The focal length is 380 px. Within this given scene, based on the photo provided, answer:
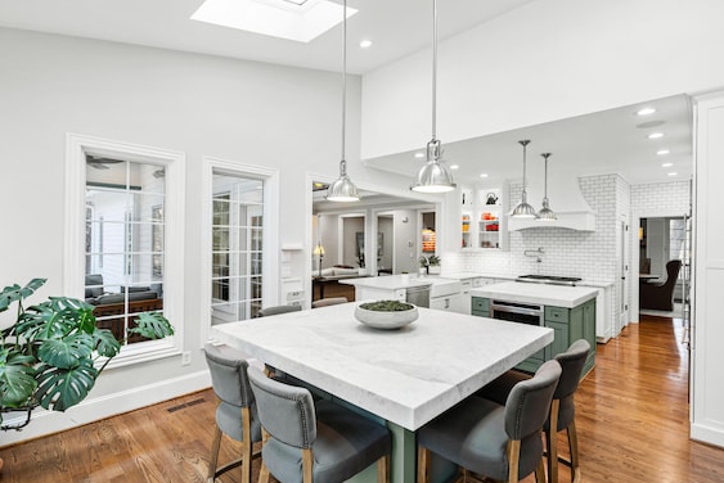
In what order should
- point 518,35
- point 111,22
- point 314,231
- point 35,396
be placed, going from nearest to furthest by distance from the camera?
point 35,396
point 111,22
point 518,35
point 314,231

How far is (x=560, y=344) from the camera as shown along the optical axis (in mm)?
3841

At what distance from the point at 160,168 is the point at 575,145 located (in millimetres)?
4314

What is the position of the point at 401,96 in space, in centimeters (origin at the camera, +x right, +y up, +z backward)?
(48, 173, -456)

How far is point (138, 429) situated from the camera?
305 centimetres

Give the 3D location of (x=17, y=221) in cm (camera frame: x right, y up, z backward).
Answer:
(-250, 15, -283)

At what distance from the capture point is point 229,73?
395cm

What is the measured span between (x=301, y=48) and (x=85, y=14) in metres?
1.74

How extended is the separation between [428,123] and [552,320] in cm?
247

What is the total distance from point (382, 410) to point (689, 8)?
3397 millimetres

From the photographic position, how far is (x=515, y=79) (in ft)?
11.6

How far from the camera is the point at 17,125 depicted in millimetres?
2829

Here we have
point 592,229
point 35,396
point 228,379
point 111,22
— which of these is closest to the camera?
point 228,379

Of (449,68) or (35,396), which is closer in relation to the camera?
(35,396)

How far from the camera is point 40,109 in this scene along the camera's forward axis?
2.93 metres

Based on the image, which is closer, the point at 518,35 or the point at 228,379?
the point at 228,379

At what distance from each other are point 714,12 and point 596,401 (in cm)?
320

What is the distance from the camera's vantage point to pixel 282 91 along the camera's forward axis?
4364 millimetres

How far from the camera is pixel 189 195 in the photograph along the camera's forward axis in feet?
12.2

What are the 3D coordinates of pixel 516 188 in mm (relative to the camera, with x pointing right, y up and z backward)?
(2792, 965, -6867)

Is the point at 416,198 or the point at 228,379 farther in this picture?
the point at 416,198

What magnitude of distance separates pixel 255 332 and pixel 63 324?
1223 millimetres

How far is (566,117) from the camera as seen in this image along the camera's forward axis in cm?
321
